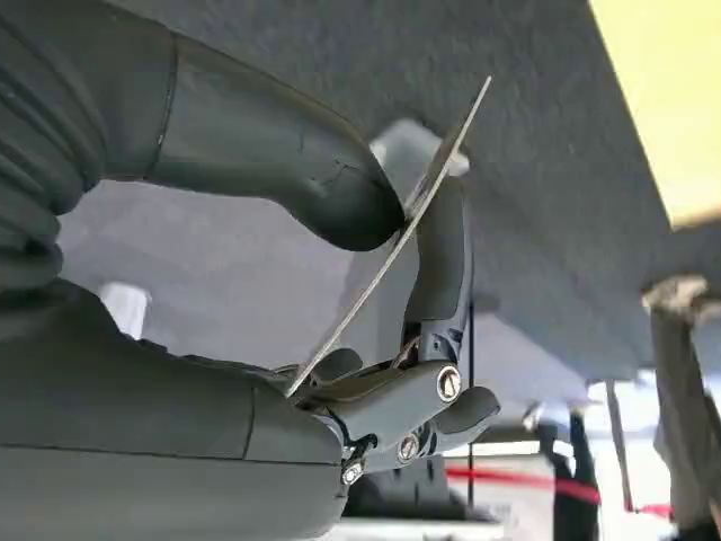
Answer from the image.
Pixel [316, 49] lies at roughly 1.20 meters from the camera.
Pixel [336, 87] lies at roughly 1.30 meters from the camera.
Pixel [90, 278] lies at roughly 2.53 meters from the camera.
